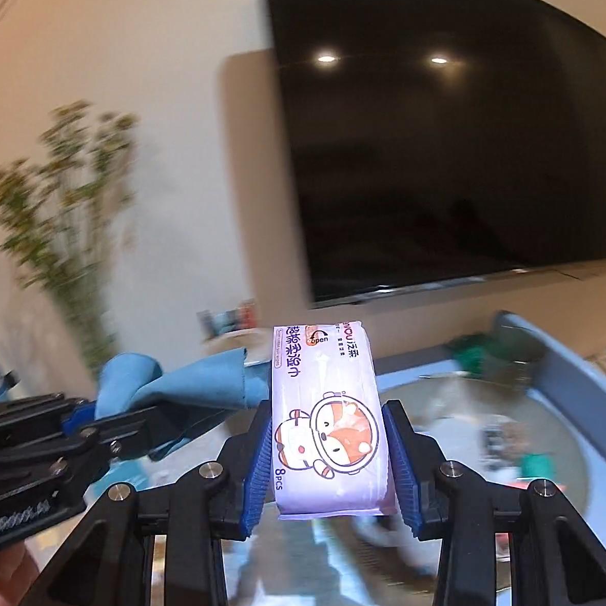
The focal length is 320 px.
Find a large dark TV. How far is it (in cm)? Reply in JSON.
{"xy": [467, 132], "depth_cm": 34.0}
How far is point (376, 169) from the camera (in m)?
0.353
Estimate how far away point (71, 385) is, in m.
0.520
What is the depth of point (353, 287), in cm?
40.3
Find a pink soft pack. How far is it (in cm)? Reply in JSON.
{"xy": [330, 453], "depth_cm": 9.5}
